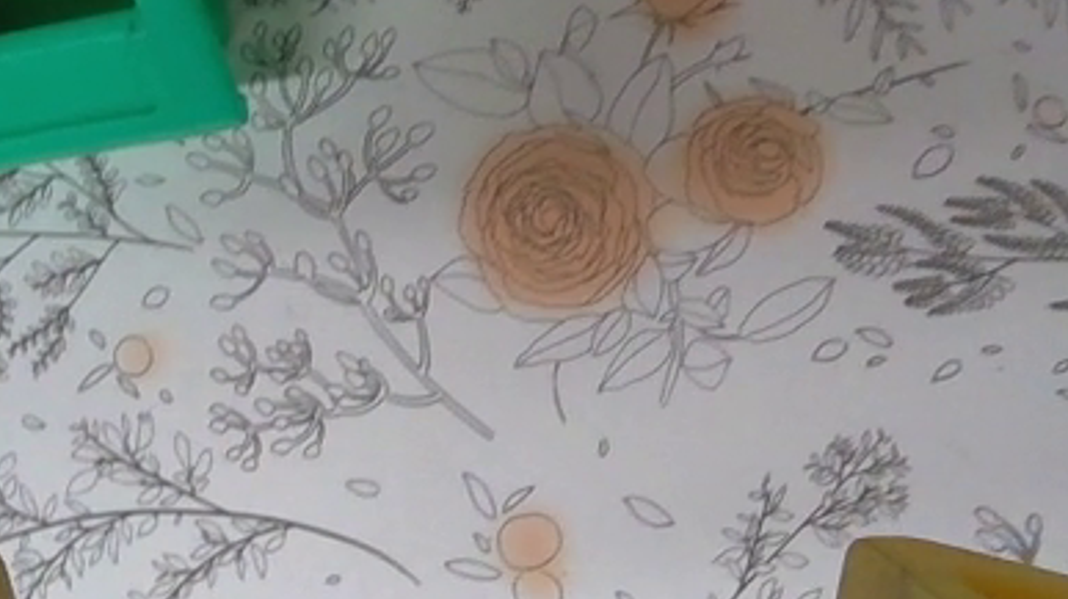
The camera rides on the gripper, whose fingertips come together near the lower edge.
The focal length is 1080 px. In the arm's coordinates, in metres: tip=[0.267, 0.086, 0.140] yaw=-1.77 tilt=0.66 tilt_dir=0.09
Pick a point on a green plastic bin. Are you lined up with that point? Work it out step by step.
Green plastic bin: at (89, 31)
Going straight down, the gripper lands at: (559, 477)
Gap right in the picture: about -0.080 m
Gap up in the picture: about 0.085 m
Picture right, in the arm's axes = (cos(yaw), sin(yaw)) = (cos(-1.77), sin(-1.77)) = (-0.198, -0.980)
Picture up, in the arm's axes = (-sin(yaw), cos(yaw)) = (0.980, -0.198)
Move = gap right * picture right + gap up * picture up = -0.080 * (-0.198, -0.980) + 0.085 * (0.980, -0.198) = (0.099, 0.062) m
Goal = tip + move = (0.267, 0.086) + (0.099, 0.062) = (0.366, 0.148) m
Length of the move = sqrt(0.099^2 + 0.062^2) = 0.117 m
Lined up (within 0.02 m)? 0.117 >= 0.02, so no
